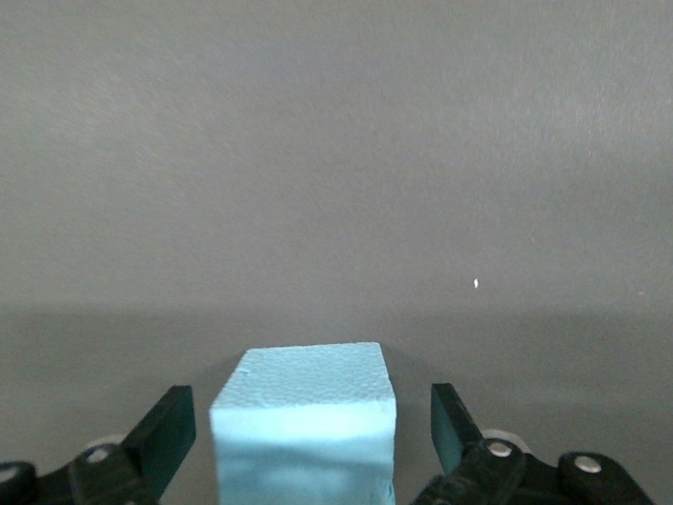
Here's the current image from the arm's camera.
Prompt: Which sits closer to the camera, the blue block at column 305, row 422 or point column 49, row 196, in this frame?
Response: The blue block at column 305, row 422

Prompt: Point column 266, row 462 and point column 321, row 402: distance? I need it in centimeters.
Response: 2.5 cm

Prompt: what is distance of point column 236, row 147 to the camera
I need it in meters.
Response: 0.173 m

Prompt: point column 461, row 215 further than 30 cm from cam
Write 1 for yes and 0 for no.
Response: 0

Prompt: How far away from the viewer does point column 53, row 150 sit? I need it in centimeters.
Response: 17.4 cm

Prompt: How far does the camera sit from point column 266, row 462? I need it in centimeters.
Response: 12.5 cm

